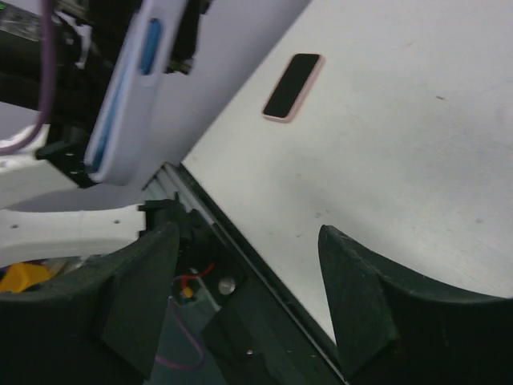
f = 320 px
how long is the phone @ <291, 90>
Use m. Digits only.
0.151
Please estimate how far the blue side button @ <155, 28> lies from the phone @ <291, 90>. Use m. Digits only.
0.524
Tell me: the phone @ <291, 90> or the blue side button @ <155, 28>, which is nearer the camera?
blue side button
